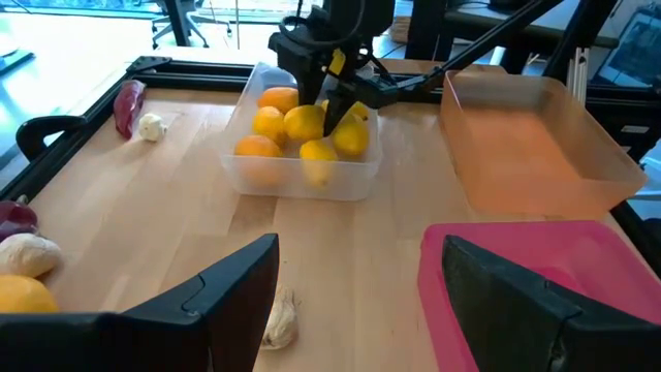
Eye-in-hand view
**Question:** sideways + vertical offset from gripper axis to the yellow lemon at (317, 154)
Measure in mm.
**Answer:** left by 30, down by 42

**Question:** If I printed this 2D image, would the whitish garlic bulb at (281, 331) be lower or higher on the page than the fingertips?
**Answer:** lower

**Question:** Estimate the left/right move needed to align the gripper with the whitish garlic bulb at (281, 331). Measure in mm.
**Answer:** left by 52

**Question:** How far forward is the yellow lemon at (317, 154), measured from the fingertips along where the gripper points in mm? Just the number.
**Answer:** 292

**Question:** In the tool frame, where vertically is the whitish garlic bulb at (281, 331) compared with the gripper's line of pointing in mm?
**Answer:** down by 142

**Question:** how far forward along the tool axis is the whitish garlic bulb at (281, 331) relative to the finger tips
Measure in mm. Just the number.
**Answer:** 115

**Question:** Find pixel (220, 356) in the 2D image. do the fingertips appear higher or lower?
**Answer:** higher

